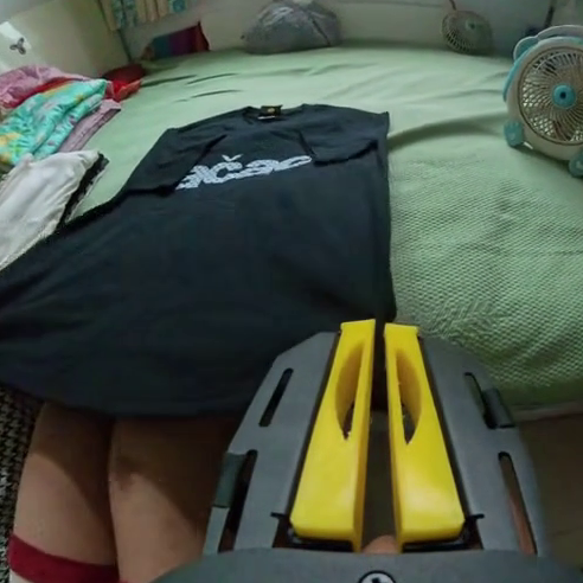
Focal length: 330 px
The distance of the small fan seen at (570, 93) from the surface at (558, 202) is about 9.3 inches.
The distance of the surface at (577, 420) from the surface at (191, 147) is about 45.2 inches.
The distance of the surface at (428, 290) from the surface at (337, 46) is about 53.9 inches.
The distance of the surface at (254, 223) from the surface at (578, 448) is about 35.8 inches.
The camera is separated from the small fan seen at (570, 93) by 16.1 inches.
